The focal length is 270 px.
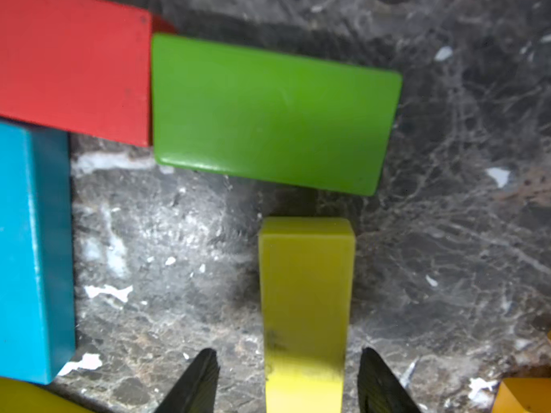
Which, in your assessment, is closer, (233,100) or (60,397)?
(233,100)

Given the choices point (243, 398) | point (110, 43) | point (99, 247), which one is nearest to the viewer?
point (110, 43)

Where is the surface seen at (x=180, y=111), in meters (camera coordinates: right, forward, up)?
(-0.024, 0.069, 0.023)

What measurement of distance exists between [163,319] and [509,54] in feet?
0.470

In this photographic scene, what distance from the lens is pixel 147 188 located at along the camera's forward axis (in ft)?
0.303

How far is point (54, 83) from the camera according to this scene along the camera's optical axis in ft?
0.226

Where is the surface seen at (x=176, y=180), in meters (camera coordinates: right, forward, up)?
(-0.033, 0.091, 0.008)

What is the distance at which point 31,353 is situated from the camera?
0.099m

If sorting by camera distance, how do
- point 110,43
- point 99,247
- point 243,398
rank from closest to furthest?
1. point 110,43
2. point 99,247
3. point 243,398

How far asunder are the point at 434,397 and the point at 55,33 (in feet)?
0.587

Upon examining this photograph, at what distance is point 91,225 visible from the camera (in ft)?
0.321

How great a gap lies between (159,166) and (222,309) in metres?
0.056

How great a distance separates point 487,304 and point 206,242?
10.9 centimetres

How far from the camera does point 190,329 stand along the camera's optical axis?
112 millimetres

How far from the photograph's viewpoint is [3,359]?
0.331 ft

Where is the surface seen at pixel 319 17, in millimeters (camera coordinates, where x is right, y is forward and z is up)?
(12, 73, 49)

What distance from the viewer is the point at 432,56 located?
75mm

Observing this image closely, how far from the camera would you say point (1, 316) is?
94mm

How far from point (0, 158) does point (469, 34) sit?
0.435 ft

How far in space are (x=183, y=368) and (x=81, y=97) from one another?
10.4cm

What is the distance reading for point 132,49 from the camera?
0.214ft

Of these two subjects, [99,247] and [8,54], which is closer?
[8,54]

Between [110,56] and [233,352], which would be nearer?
[110,56]
